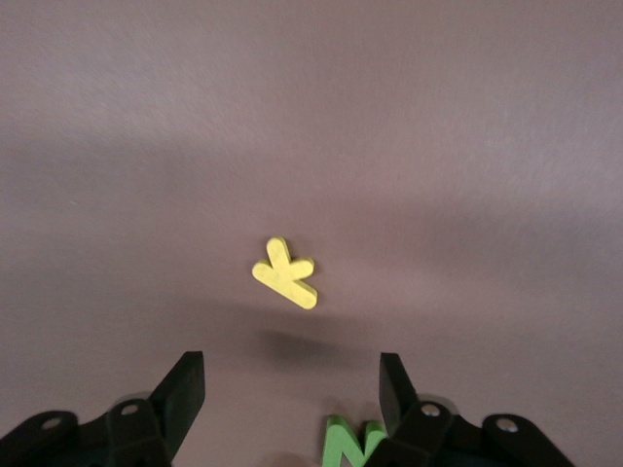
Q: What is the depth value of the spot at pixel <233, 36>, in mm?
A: Around 163 mm
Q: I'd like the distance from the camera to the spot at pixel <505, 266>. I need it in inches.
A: Around 6.9 in
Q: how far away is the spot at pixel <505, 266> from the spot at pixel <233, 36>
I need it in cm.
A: Around 16.1 cm
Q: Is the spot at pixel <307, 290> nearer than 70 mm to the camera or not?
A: No
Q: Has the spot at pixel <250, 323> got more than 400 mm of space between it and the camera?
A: No
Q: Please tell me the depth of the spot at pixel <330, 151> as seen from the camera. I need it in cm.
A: Around 17.0 cm
